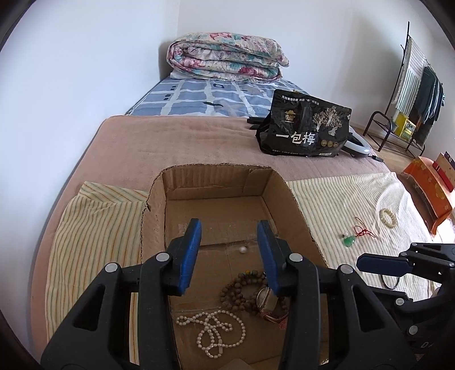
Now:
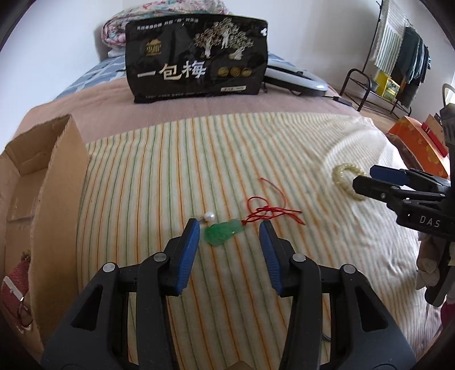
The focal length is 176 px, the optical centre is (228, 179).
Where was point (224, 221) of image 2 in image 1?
[348, 236]
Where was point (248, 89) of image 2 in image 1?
[332, 154]
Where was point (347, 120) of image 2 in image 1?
[382, 177]
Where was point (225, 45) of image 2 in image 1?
[328, 124]
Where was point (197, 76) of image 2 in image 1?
[309, 143]
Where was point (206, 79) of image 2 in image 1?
[313, 146]
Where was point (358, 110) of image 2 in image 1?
[379, 150]
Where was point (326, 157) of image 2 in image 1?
[376, 205]
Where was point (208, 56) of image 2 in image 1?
[317, 130]
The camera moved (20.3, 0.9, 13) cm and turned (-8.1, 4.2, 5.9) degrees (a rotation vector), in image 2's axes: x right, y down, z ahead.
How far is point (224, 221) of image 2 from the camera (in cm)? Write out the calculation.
In image 1: (348, 236)
Lens distortion: too large to triangulate
Depth ≈ 13.6 cm
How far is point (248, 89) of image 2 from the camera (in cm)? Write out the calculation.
In image 1: (332, 154)
Lens distortion: too large to triangulate
Depth ≈ 28.7 cm
